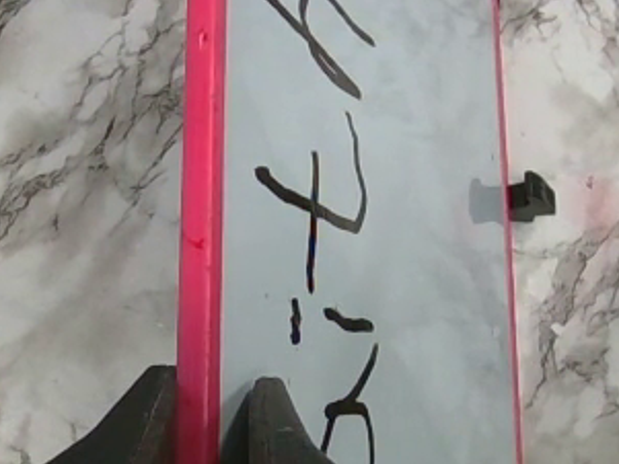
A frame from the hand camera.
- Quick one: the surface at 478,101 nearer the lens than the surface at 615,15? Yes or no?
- yes
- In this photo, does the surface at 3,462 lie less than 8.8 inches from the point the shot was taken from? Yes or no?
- no
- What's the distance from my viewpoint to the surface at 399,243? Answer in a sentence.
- The depth of the surface at 399,243 is 9.3 inches.
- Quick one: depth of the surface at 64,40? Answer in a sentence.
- In this image, the depth of the surface at 64,40 is roughly 15.2 inches.
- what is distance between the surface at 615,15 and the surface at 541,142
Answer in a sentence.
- Measured point to point, the surface at 615,15 and the surface at 541,142 are 3.7 inches apart.
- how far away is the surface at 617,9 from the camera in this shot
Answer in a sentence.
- The surface at 617,9 lies at roughly 18.7 inches from the camera.
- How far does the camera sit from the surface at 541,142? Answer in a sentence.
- The distance from the camera to the surface at 541,142 is 17.3 inches.
